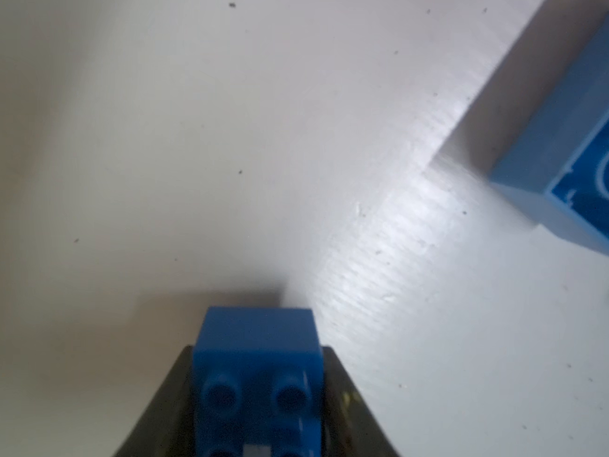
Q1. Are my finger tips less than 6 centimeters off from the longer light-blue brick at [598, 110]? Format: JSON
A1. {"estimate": false}

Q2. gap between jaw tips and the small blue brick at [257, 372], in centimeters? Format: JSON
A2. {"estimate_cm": 2.3}

